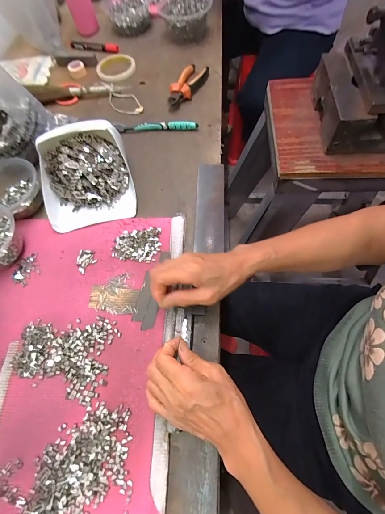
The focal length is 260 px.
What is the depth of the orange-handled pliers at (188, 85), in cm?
59.6
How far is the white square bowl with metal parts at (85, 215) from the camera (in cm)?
45.6
